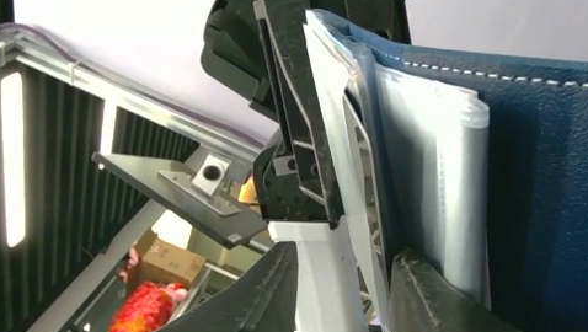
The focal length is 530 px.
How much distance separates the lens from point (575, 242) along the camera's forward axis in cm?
9.5

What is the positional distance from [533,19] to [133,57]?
1.732ft

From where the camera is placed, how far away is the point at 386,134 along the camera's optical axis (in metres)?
0.13

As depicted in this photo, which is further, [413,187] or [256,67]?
[256,67]

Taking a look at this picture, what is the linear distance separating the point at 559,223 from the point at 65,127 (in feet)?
11.94

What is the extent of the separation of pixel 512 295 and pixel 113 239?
4719mm

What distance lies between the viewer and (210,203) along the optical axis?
2.520ft

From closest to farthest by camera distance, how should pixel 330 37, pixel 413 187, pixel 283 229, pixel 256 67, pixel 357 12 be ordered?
pixel 413 187, pixel 330 37, pixel 357 12, pixel 256 67, pixel 283 229

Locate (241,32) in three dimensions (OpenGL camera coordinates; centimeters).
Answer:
(-3.1, 8.1, -33.5)

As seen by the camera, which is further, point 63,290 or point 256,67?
point 63,290

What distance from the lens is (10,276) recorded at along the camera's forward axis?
355.9 cm

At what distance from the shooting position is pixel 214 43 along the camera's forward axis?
0.35 meters

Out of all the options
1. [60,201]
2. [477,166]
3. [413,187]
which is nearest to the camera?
[477,166]

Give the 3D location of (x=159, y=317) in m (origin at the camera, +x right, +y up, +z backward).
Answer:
(-0.961, -1.101, -3.919)

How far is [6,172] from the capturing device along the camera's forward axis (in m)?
3.02

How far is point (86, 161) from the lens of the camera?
3.83 metres

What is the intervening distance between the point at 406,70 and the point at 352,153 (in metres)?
0.04

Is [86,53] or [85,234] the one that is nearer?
[86,53]

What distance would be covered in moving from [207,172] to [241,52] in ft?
1.59

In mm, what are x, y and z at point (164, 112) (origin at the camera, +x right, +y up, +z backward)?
(-183, 76, -793)

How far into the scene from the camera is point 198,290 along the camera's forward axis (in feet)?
14.01

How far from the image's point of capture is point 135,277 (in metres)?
4.26

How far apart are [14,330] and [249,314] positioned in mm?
4345
